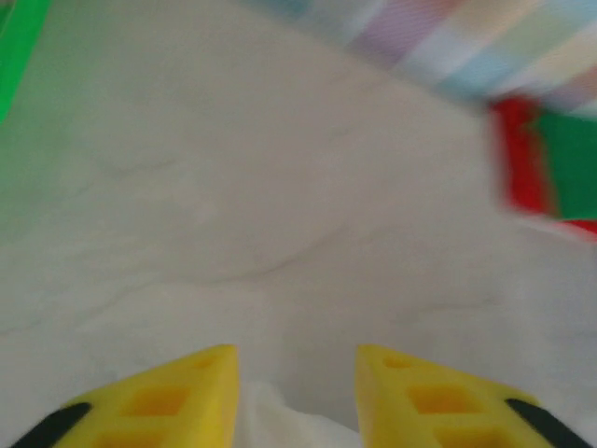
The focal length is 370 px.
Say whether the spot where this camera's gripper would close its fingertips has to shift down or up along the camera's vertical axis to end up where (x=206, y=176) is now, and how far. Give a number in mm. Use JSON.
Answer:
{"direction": "up", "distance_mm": 83}

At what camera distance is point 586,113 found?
0.665m

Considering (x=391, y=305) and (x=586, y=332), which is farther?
(x=586, y=332)

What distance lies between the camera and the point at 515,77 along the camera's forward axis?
593mm

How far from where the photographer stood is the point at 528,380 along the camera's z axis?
1.604 ft

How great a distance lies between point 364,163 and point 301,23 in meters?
0.204

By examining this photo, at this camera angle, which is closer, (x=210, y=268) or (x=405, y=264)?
(x=210, y=268)

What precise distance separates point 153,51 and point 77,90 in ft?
0.287

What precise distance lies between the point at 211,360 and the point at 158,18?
41.4 centimetres

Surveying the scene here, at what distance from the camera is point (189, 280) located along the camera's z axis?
328 millimetres

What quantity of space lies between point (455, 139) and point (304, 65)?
265 millimetres

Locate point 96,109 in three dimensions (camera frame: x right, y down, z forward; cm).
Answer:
(-18.0, -10.6, 33.2)

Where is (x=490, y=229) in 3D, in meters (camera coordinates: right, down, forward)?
(0.293, 0.006, 0.540)

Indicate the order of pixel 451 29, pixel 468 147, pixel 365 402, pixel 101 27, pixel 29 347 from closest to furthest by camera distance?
pixel 365 402 → pixel 29 347 → pixel 101 27 → pixel 451 29 → pixel 468 147

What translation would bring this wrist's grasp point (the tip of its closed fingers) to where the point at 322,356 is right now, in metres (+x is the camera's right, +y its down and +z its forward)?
(0.028, 0.095, 0.272)

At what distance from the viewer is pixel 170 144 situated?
355 mm

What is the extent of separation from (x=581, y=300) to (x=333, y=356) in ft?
1.611

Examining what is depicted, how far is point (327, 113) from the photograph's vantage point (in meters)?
0.457

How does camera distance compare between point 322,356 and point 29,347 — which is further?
point 322,356

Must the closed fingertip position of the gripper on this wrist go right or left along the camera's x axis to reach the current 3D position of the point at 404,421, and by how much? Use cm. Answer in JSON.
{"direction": "right", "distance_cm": 1.7}

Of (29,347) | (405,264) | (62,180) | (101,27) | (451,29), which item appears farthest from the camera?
(451,29)

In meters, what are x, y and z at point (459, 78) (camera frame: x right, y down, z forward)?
(0.275, -0.242, 0.600)

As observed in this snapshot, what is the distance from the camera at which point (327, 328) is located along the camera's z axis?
0.376 metres

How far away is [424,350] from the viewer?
42.4cm

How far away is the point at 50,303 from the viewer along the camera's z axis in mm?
278

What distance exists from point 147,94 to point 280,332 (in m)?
0.266

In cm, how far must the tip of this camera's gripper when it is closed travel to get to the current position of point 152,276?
25.4
